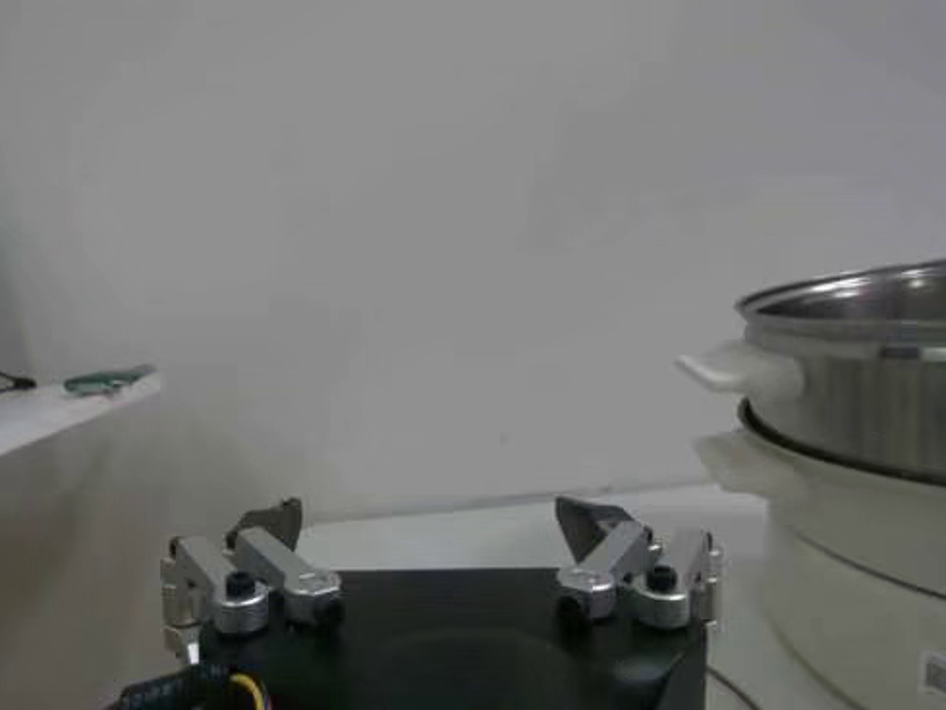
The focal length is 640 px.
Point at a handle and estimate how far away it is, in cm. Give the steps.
Location: (736, 369)
Opposite edges: (683, 355), (803, 383)
Size in pixels = sqrt((803 - 683)^2 + (383 - 355)^2) = 123 px
Physical size ≈ 7.2 cm
Distance from the camera = focal length * physical size / size in pixels = 640 * 7.2 / 123 = 37.5 cm
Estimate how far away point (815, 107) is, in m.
0.606
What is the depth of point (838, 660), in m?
0.344
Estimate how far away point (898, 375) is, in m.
0.285
